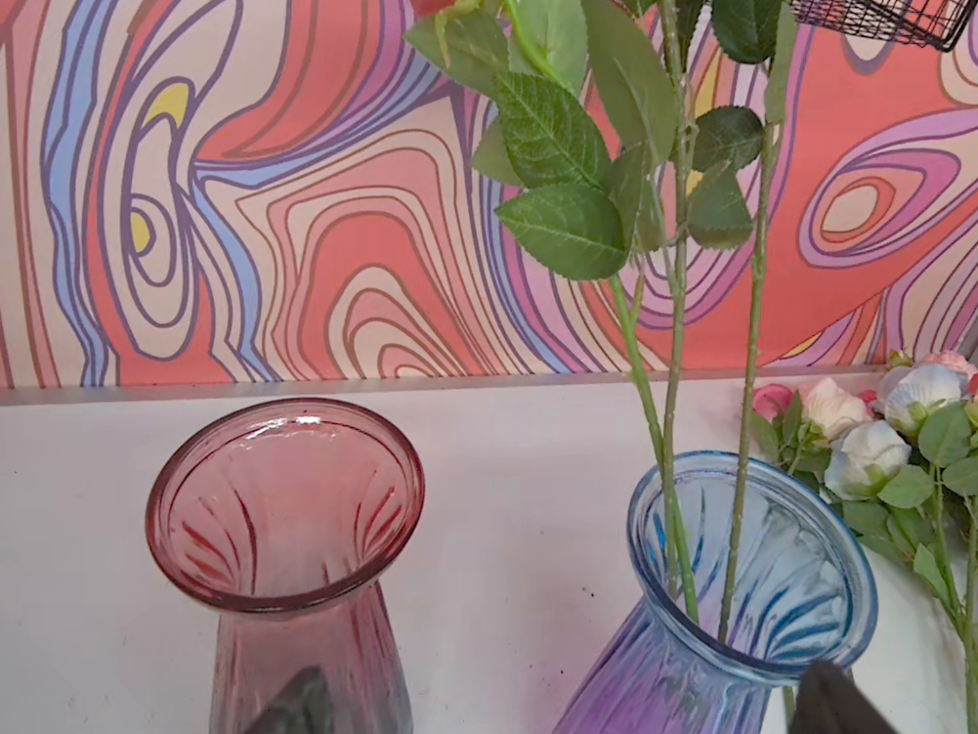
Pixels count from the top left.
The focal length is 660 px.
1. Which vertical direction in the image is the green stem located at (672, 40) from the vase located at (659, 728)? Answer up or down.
up
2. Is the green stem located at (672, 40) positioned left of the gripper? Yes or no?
No
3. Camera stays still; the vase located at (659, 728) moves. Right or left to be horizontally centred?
left
